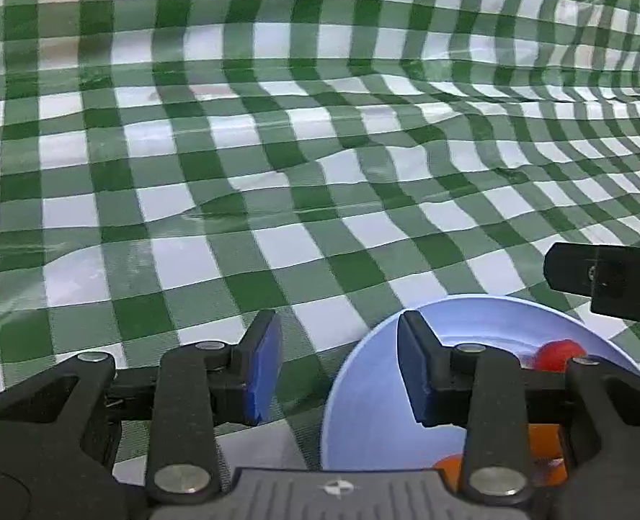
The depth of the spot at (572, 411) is 8.6 centimetres.
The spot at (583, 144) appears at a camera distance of 50.6 centimetres.
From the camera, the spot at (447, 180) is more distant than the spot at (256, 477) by 32.9 centimetres.
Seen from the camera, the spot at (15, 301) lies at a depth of 23.5 centimetres.
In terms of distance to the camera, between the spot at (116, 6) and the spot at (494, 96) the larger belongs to the spot at (494, 96).
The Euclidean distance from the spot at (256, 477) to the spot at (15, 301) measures 22.2 centimetres.
